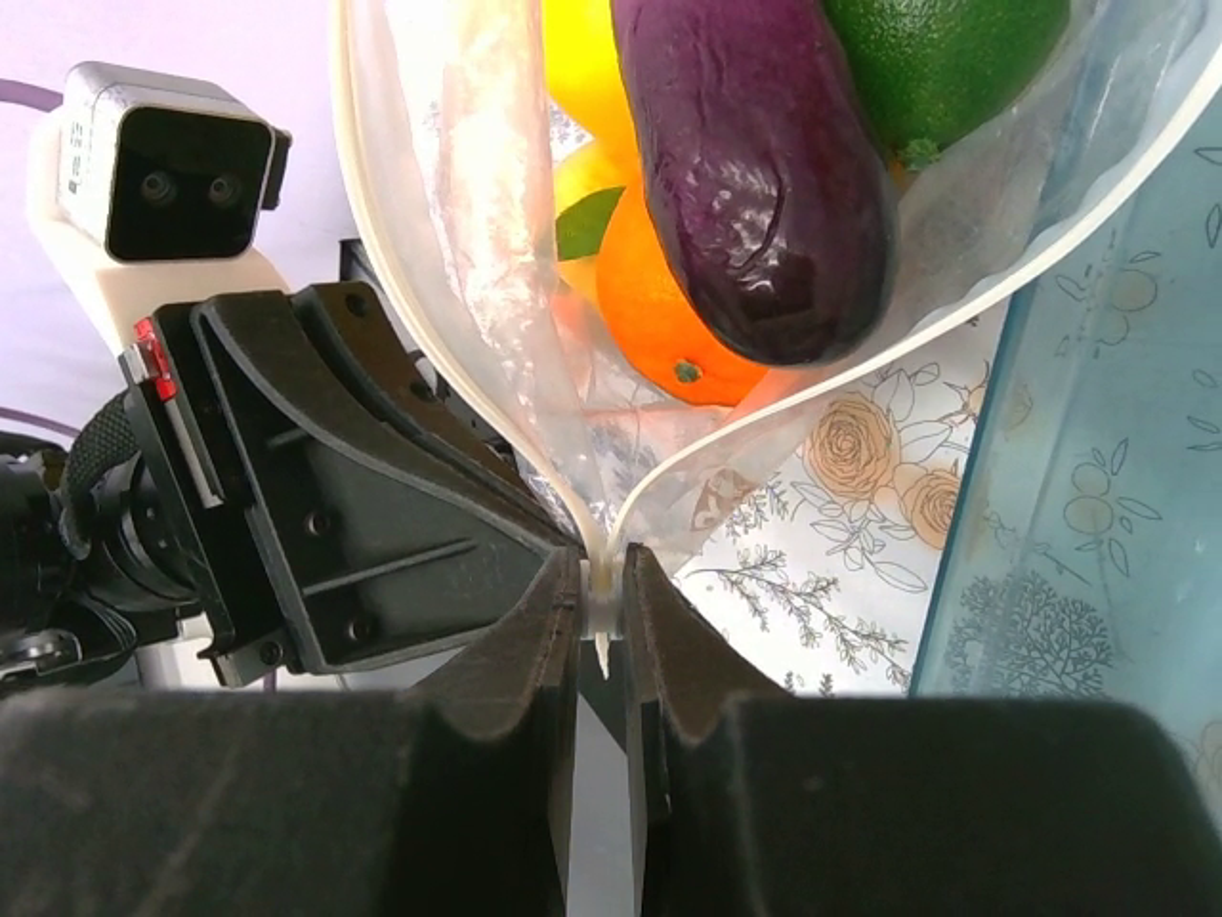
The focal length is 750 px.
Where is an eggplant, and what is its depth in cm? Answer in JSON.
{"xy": [770, 191], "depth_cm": 13.2}
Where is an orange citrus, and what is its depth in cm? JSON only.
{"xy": [652, 319], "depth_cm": 19.4}
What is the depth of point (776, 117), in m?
0.131
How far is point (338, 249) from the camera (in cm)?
64.3
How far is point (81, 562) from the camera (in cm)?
22.5
